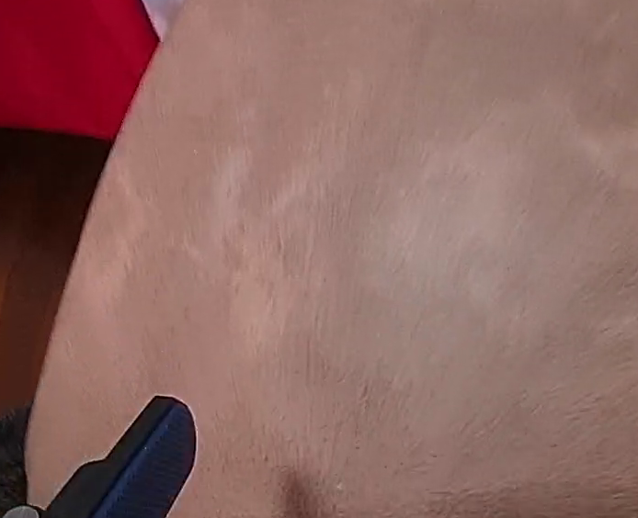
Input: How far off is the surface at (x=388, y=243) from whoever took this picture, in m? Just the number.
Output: 0.167
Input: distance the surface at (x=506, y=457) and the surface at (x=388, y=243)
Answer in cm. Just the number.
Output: 7.1
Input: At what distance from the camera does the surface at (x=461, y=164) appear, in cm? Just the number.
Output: 16.7
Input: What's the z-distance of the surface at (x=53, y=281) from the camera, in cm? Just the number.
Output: 82.1
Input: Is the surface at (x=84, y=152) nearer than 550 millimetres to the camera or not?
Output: No.
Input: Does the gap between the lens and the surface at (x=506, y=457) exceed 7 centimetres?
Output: Yes.
